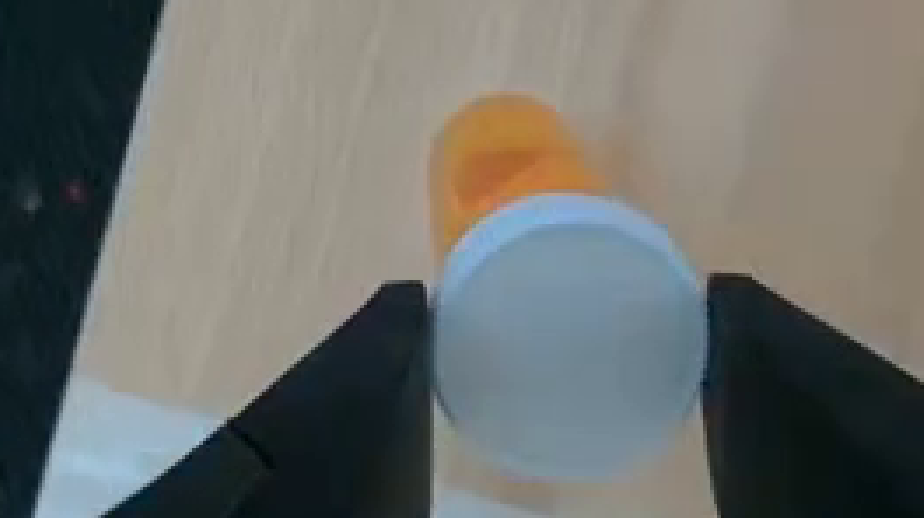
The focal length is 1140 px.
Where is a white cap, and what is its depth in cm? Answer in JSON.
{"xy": [572, 313], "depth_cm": 10.0}
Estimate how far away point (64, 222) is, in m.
0.681
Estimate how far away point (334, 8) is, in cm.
23.1
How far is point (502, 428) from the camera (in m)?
0.103
